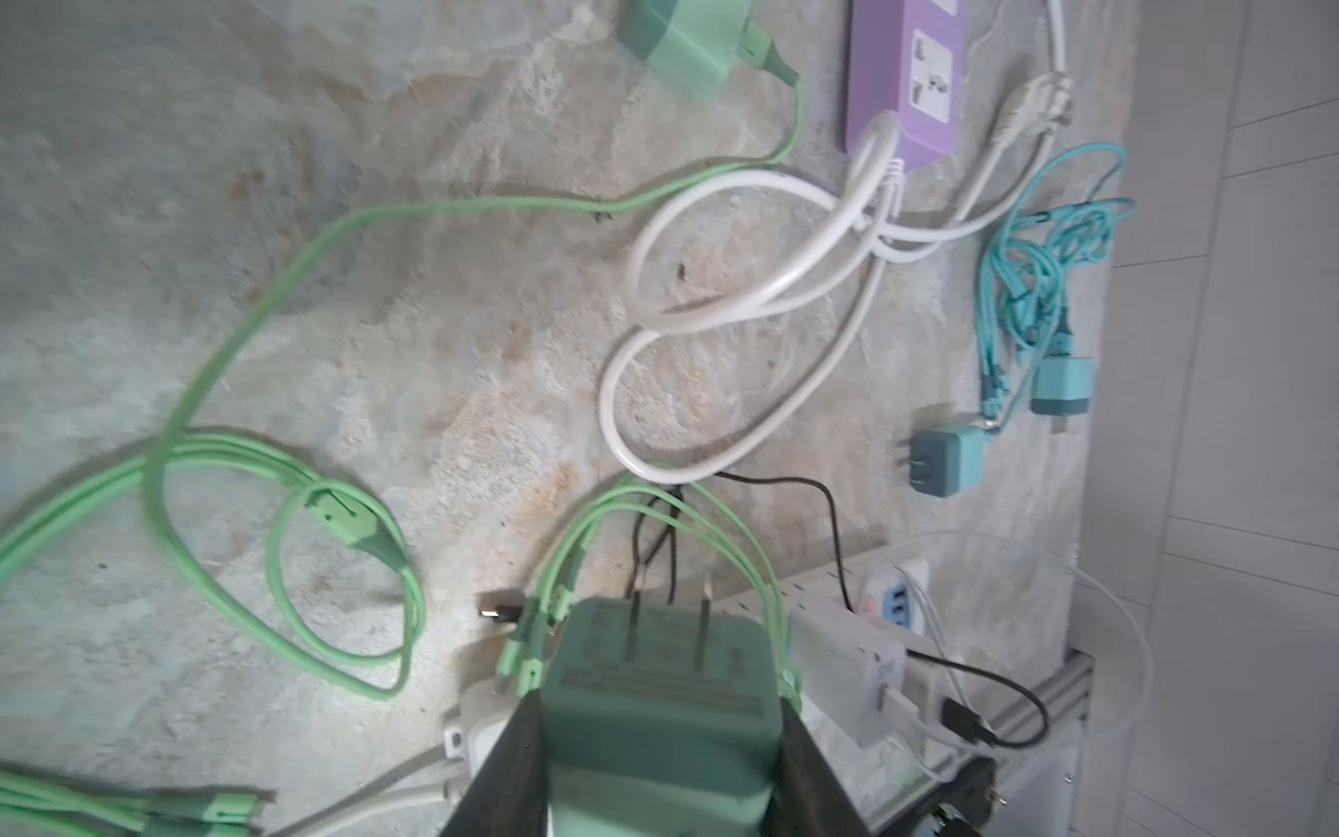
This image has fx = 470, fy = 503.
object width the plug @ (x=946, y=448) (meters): 0.05
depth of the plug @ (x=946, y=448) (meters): 0.32
